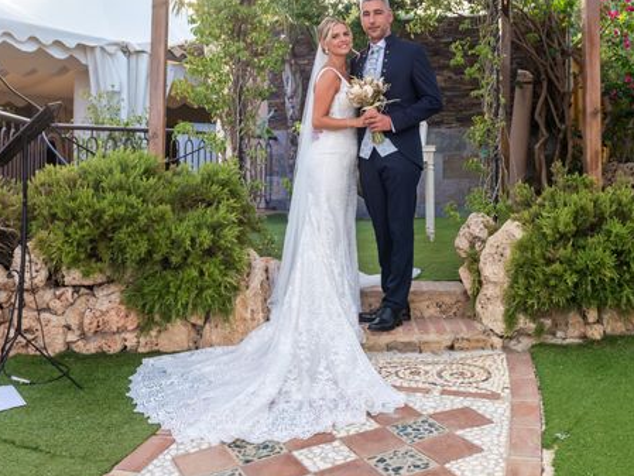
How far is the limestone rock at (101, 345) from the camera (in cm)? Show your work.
Endpoints: (69, 345), (126, 343)
Actual size ≈ 34.8 cm
Apparent size = √((126 − 69)² + (345 − 343)²) = 57 px
Focal length ≈ 660 px
Depth = focal length × actual size / apparent size = 660 × 34.8 / 57 = 402.9 cm
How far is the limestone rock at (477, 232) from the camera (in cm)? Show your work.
Endpoints: (486, 214), (459, 257)
Actual size ≈ 35.4 cm
Apparent size = √((486 − 459)² + (257 − 214)²) = 51 px
Depth = focal length × actual size / apparent size = 660 × 35.4 / 51 = 458.1 cm
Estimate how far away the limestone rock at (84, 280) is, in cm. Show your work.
Endpoints: (62, 277), (107, 279)
Actual size ≈ 27.6 cm
Apparent size = √((107 − 62)² + (279 − 277)²) = 45 px
Depth = focal length × actual size / apparent size = 660 × 27.6 / 45 = 404.8 cm
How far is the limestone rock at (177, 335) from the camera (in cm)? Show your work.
Endpoints: (158, 337), (196, 337)
Actual size ≈ 23.5 cm
Apparent size = 196 − 158 = 38 px
Depth = focal length × actual size / apparent size = 660 × 23.5 / 38 = 408.2 cm
